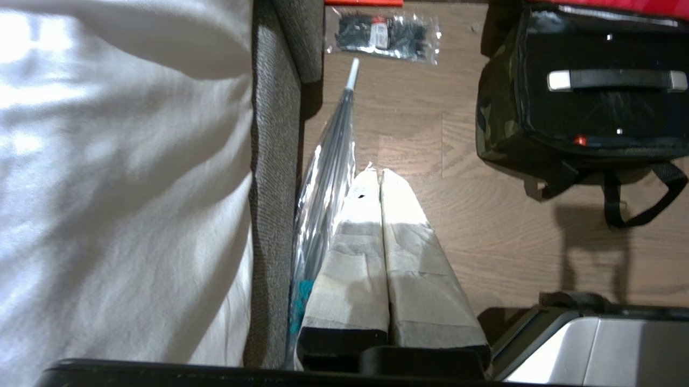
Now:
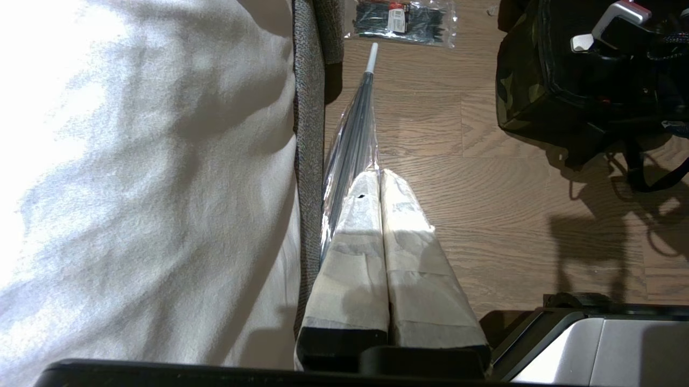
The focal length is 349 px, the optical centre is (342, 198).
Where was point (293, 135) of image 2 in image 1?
[247, 174]
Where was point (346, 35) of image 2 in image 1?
[328, 50]
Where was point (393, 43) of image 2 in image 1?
[375, 58]
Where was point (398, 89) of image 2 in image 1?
[379, 106]
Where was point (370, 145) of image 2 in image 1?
[348, 163]
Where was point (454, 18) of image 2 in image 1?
[438, 34]
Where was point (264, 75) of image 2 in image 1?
[197, 133]
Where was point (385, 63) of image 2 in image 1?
[366, 78]
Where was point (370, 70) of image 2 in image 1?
[350, 86]
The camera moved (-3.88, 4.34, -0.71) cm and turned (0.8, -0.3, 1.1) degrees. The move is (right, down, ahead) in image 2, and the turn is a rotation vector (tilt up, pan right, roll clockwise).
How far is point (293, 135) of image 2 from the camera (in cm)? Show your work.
Match in image 1: (247, 174)
Lens distortion: small
Corrected for the turn = (247, 174) rotated by (-0.8, 0.3, -1.1) degrees = (249, 181)
Shift in y = 181 − 135 = 46 px
Pixels from centre = 181 − 198 = -17 px
Depth = (focal length × move down − pixels from centre × move ahead) / shift = (349 × 4.34 − (-17) × (-0.71)) / 46 = (1514.66 − 12.07) / 46 = 1502.59 / 46 = 32.7 cm
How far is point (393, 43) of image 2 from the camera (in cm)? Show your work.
Match in image 1: (375, 58)
Lens distortion: small
Corrected for the turn = (375, 58) rotated by (-0.8, 0.3, -1.1) degrees = (374, 63)
Shift in y = 63 − 43 = 20 px
Pixels from centre = 63 − 198 = -135 px
Depth = (focal length × move down − pixels from centre × move ahead) / shift = (349 × 4.34 − (-135) × (-0.71)) / 20 = (1514.66 − 95.85) / 20 = 1418.81 / 20 = 70.9 cm
